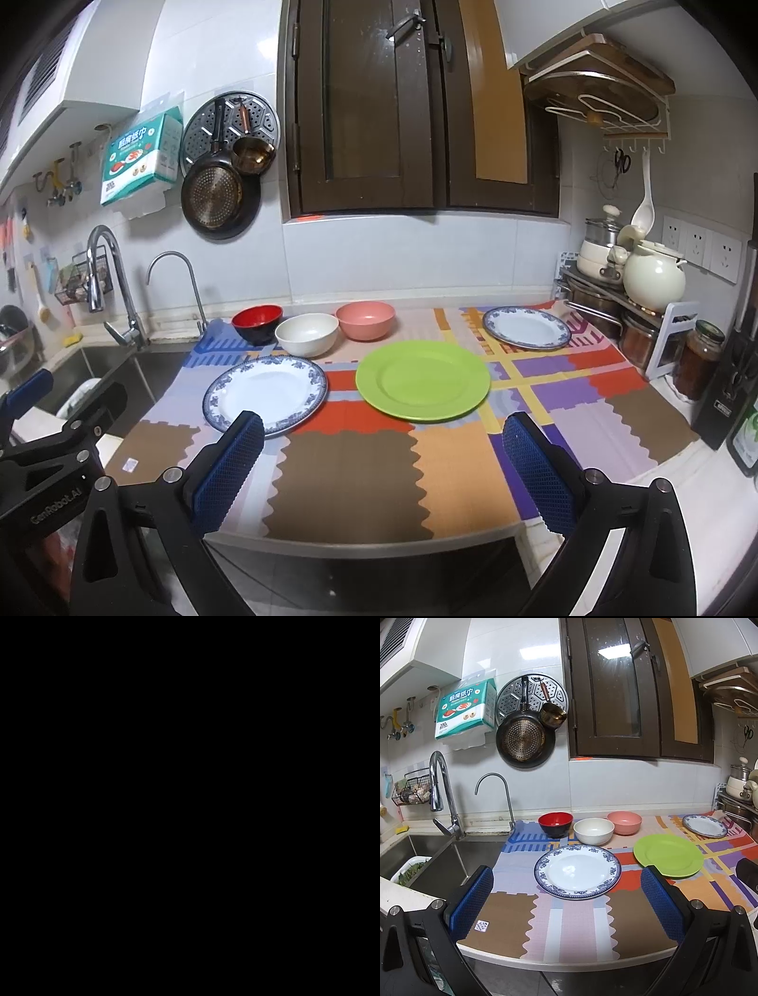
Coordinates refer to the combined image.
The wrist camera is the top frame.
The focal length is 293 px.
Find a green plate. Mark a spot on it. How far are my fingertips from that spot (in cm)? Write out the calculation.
Where the fingertips would meet: at (385, 407), depth ≈ 12.9 cm
Green plate: at (423, 380), depth ≈ 48.0 cm
Forward = object depth - fingertip depth = 48.0 - 12.9 = 35.1 cm
Right of the fingertips ≈ 6.5 cm
Down from the fingertips ≈ 5.4 cm
Distance = sqrt(forward^2 + right^2 + down^2) = sqrt(35.1^2 + 6.5^2 + 5.4^2) = 36.1 cm
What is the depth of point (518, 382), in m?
0.461
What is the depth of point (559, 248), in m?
0.693
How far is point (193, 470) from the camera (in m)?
0.066
